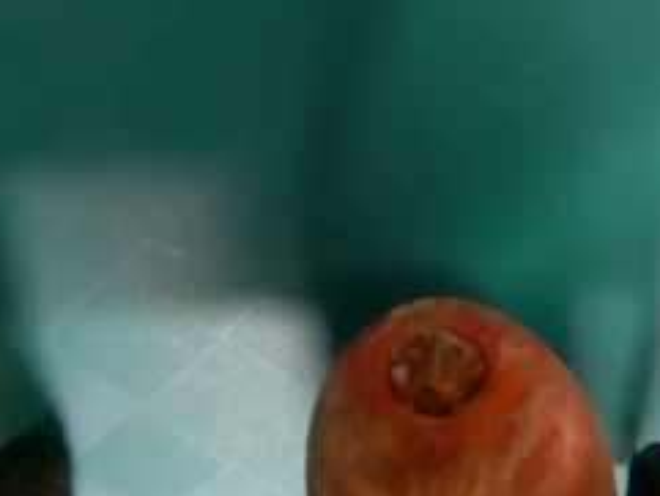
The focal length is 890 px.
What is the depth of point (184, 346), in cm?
9.0
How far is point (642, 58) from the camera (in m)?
0.079
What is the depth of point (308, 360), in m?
0.092
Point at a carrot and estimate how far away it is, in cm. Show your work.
Location: (461, 475)
Edges: (308, 476), (612, 476)
Span in pixels = 612 − 308 = 304 px
Physical span ≈ 2.6 cm
Distance = focal length × physical span ÷ span in pixels = 890 × 2.6 ÷ 304 = 7.6 cm
